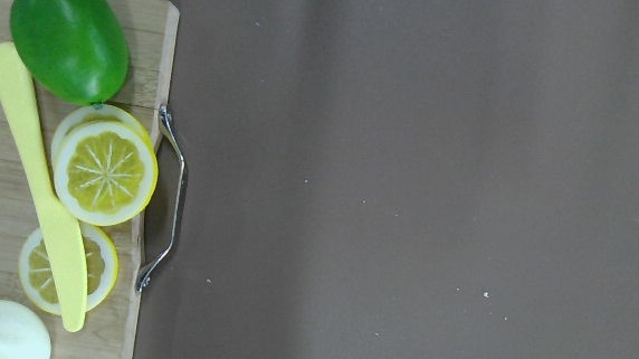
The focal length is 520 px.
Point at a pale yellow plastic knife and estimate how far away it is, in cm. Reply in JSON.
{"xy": [58, 224], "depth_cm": 30.6}
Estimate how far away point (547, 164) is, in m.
0.331
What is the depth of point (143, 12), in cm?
30.9
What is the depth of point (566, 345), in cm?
33.6
